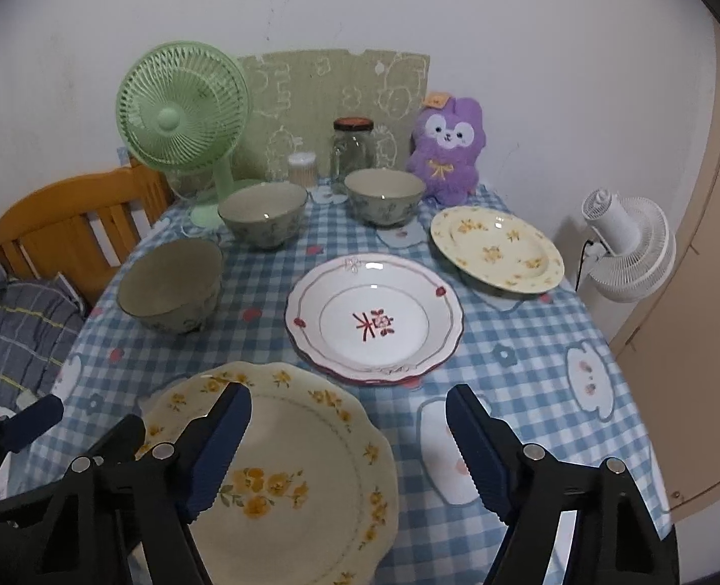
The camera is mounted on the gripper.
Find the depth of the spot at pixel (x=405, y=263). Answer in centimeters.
About 35.9 centimeters from the camera.
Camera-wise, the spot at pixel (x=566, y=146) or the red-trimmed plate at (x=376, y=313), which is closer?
That would be the red-trimmed plate at (x=376, y=313).
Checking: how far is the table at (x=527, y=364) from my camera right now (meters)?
It's roughly 0.290 meters from the lens.
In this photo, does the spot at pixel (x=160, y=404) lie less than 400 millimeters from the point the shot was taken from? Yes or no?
yes
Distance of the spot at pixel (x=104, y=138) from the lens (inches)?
18.2 inches, roughly.
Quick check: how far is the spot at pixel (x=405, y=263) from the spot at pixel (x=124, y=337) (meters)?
My estimate is 0.354 meters.
